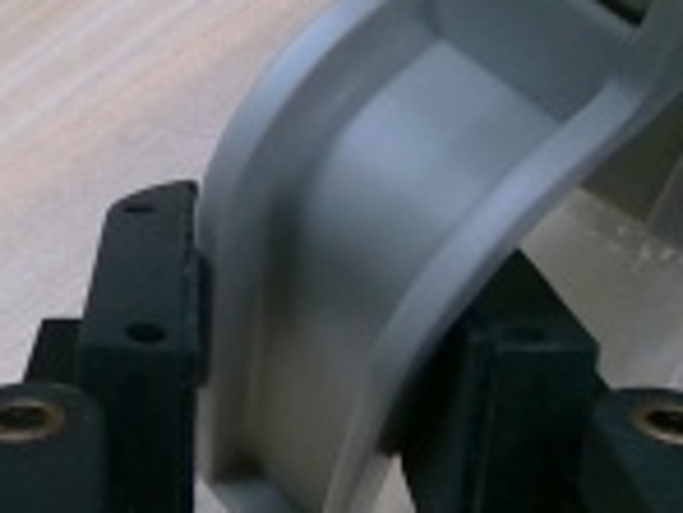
(1) What's the depth to the surface at (x=29, y=496)?
Solution: 0.066 m
(2) What depth would a depth sensor at the camera report for the surface at (x=509, y=478)?
Solution: 0.085 m
(3) How far from the camera would you say the surface at (x=256, y=224) is?
Solution: 0.094 m
(4) The surface at (x=228, y=436) is how far from the camera?
Solution: 0.108 m
(5) Check the photo: how much farther is the surface at (x=643, y=335) than the surface at (x=186, y=367)?
Solution: 0.087 m
(6) i need the depth for the surface at (x=25, y=6)
Solution: 0.200 m
